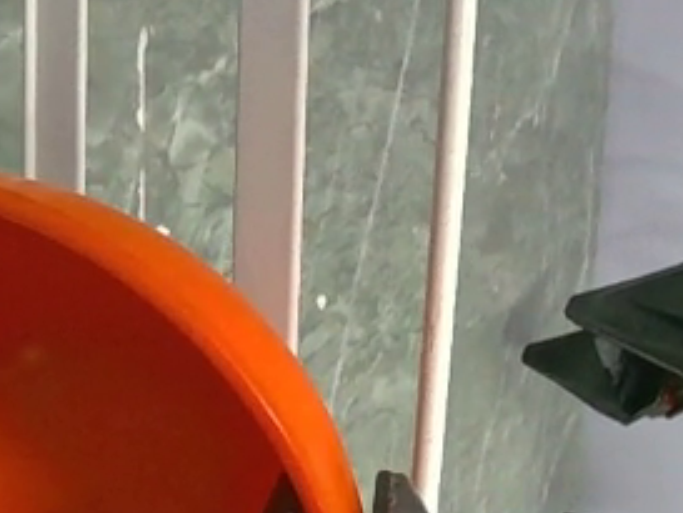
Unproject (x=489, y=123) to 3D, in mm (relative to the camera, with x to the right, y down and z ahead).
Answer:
(86, -76, 582)

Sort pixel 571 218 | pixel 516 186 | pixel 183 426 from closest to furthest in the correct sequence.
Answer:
pixel 183 426 → pixel 516 186 → pixel 571 218

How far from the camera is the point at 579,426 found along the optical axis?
2.761ft

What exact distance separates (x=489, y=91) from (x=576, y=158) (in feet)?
0.67

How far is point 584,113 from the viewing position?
0.77 meters

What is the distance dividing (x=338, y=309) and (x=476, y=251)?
0.17m

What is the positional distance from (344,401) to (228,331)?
0.33 meters

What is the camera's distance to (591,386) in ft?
2.03

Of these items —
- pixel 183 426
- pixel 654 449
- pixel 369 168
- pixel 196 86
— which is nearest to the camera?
pixel 183 426

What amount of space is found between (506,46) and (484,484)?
0.27 m

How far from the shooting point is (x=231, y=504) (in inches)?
6.27

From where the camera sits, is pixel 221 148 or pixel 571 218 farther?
pixel 571 218

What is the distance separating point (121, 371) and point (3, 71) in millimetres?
130

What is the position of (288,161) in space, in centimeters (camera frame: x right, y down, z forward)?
(-0.9, -1.7, 18.0)

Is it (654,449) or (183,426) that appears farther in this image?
(654,449)

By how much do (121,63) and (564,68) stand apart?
18.69 inches

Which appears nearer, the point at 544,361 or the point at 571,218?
the point at 544,361

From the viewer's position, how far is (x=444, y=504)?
561 millimetres

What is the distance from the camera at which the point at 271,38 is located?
181mm

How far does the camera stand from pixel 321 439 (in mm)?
120

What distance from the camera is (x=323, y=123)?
40.9 centimetres

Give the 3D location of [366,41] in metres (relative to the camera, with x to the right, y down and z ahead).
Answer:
(0.011, -0.093, 0.439)

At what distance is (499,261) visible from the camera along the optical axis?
24.18 inches
